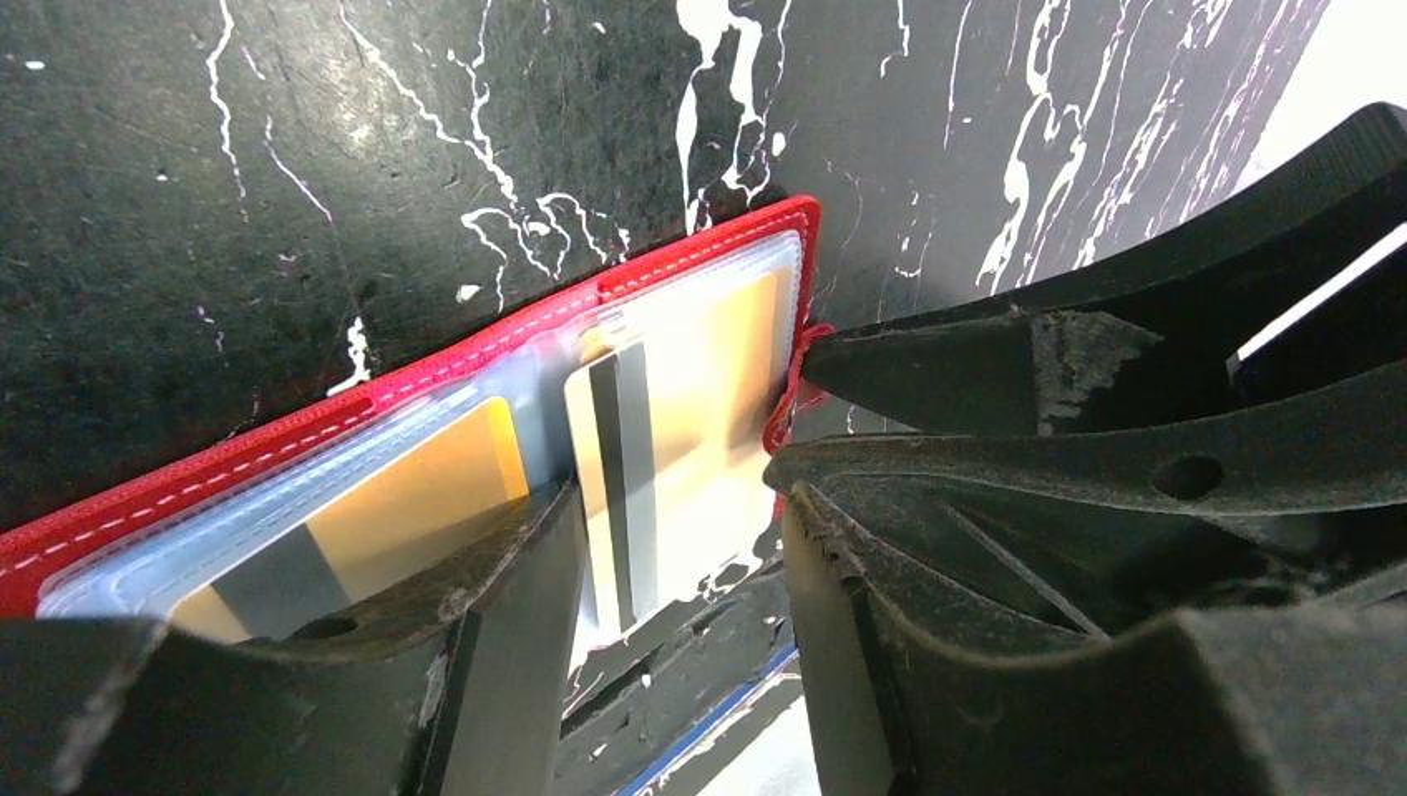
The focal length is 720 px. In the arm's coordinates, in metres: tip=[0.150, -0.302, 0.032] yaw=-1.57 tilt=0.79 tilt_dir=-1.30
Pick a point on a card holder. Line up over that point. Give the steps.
Card holder: pixel (148, 551)
Spot straight below the gripper: (638, 459)
Error right in the image ≈ -0.080 m
Error up in the image ≈ 0.036 m (measured parallel to the ground, though from here the point appears below the landing spot)
Image right, in the arm's axes = (cos(yaw), sin(yaw)) = (cos(-1.57), sin(-1.57)) = (0.001, -1.000)
Image up, in the arm's axes = (-sin(yaw), cos(yaw)) = (1.000, 0.001)
Move = error right × image right + error up × image up = -0.080 × (0.001, -1.000) + 0.036 × (1.000, 0.001) = (0.036, 0.080) m
New position = tip + move = (0.150, -0.302) + (0.036, 0.080) = (0.186, -0.222) m
Length of the move = √(0.036² + 0.080²) = 0.088 m
Lined up before the move (within 0.02 m)? 0.088 ≥ 0.02, so no
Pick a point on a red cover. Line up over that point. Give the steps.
Red cover: pixel (100, 521)
Spot straight below the gripper: (638, 459)
Error right in the image ≈ -0.083 m
Error up in the image ≈ 0.041 m (measured parallel to the ground, though from here the point appears below the landing spot)
Image right, in the arm's axes = (cos(yaw), sin(yaw)) = (cos(-1.57), sin(-1.57)) = (0.001, -1.000)
Image up, in the arm's axes = (-sin(yaw), cos(yaw)) = (1.000, 0.001)
Move = error right × image right + error up × image up = -0.083 × (0.001, -1.000) + 0.041 × (1.000, 0.001) = (0.041, 0.083) m
New position = tip + move = (0.150, -0.302) + (0.041, 0.083) = (0.191, -0.219) m
Length of the move = √(0.041² + 0.083²) = 0.093 m
Lined up before the move (within 0.02 m)? 0.093 ≥ 0.02, so no
